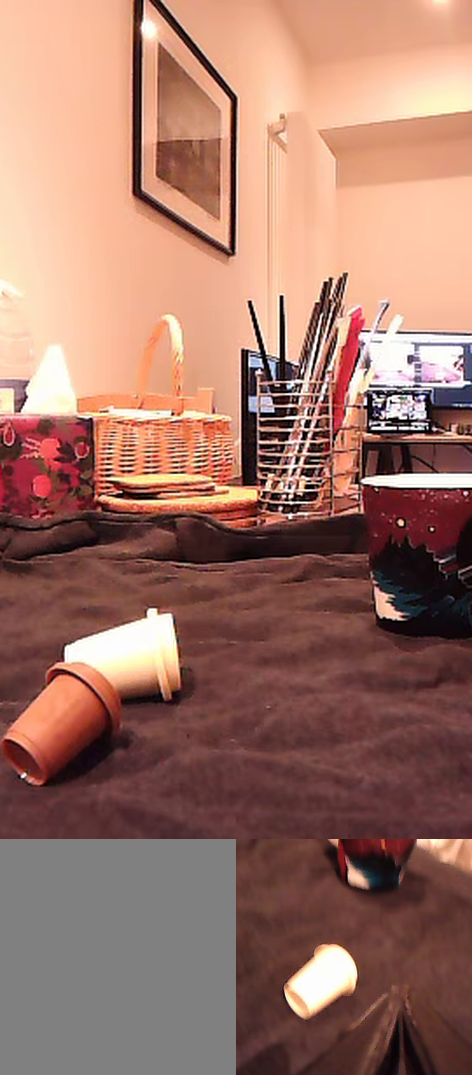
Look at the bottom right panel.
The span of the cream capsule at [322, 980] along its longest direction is 52 millimeters.
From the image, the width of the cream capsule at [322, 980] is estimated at 33 millimeters.
